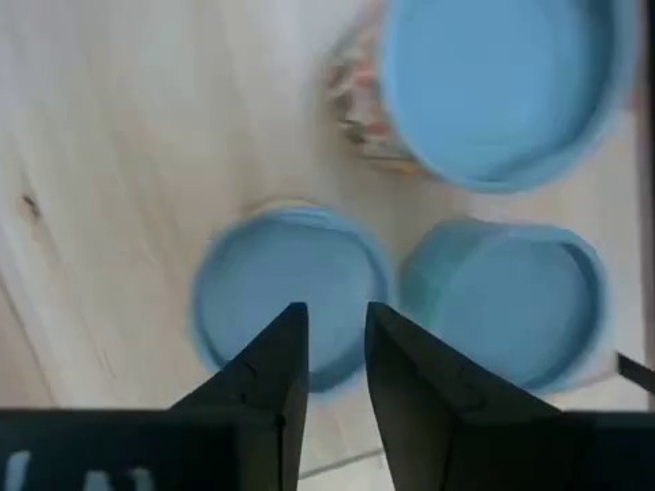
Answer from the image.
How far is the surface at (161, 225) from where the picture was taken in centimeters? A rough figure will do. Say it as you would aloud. Nineteen centimetres
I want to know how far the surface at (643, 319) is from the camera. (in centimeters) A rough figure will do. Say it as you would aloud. Twenty-six centimetres
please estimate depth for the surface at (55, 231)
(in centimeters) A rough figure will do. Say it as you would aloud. Nineteen centimetres
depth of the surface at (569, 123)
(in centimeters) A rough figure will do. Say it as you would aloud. Twelve centimetres
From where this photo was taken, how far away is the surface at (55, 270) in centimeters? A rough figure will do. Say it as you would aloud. Nineteen centimetres
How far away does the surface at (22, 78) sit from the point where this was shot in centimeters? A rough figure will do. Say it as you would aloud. Seventeen centimetres
